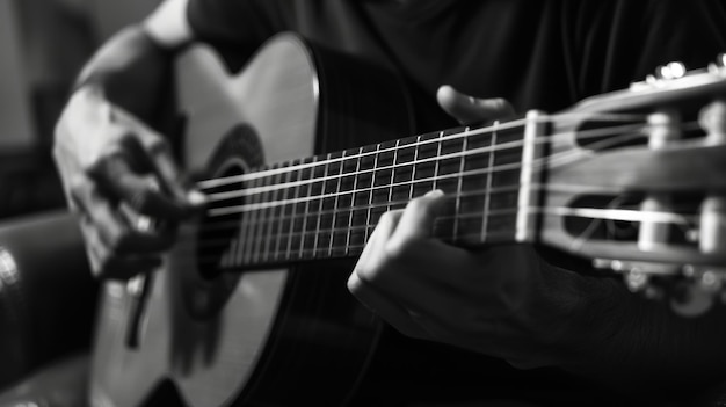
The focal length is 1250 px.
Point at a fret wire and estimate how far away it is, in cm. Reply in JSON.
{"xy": [488, 186], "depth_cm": 55.2}
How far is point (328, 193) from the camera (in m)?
0.671
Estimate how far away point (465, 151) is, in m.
0.574
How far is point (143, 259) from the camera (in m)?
0.881
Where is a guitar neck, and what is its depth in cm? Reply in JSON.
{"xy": [375, 189], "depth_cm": 63.0}
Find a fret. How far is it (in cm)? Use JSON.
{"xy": [473, 187], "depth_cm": 56.4}
